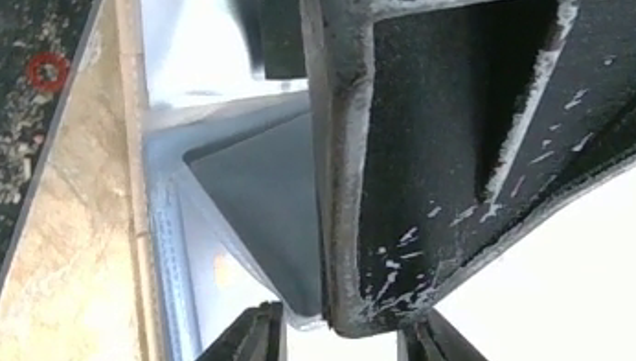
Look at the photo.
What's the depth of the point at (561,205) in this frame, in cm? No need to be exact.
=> ~11cm
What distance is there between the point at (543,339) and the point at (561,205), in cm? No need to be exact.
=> ~15cm
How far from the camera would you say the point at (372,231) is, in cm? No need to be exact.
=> ~11cm
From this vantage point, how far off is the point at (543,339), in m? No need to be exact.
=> ~0.25m
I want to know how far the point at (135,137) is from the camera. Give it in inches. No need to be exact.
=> ~8in
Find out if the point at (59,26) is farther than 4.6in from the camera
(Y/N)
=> Y
